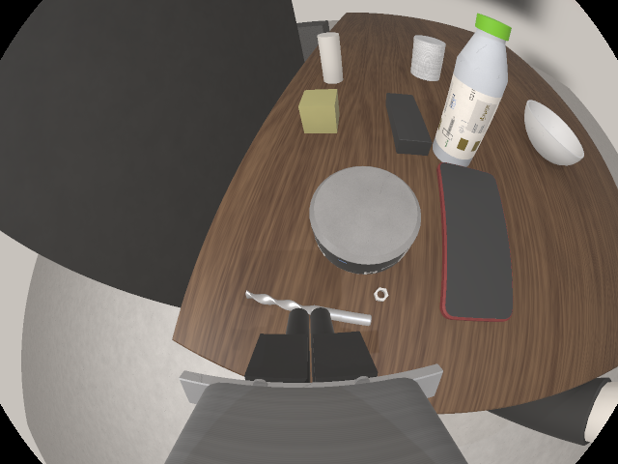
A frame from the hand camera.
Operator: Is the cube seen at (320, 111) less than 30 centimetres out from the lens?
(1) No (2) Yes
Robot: (2) Yes
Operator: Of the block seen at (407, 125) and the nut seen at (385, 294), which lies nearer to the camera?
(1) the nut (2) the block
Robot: (1) the nut
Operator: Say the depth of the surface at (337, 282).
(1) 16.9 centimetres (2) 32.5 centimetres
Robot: (1) 16.9 centimetres
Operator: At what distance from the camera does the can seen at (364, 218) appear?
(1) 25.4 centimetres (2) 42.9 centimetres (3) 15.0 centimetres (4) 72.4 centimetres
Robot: (3) 15.0 centimetres
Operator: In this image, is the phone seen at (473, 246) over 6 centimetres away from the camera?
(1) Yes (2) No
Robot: (1) Yes
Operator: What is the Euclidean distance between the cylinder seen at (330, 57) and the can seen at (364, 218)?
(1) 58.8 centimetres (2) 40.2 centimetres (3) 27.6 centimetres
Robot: (3) 27.6 centimetres
